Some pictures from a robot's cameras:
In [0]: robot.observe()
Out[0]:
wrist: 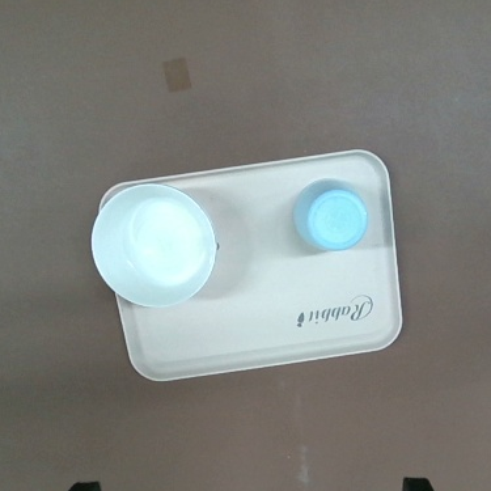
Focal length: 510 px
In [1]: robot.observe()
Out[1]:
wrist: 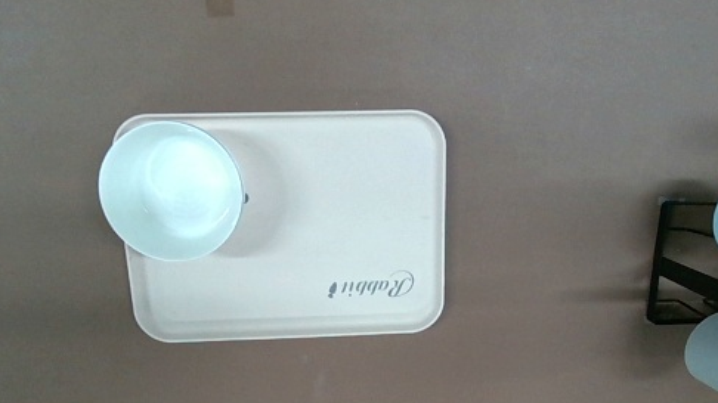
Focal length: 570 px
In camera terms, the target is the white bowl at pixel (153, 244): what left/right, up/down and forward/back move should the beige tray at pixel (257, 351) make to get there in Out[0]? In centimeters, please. left by 10.6, then up by 11.7, then back by 4.5
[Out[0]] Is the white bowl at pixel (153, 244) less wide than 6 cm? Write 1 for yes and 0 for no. 0
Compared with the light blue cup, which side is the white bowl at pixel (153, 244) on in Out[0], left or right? left
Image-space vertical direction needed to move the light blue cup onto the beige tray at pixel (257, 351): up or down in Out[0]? down
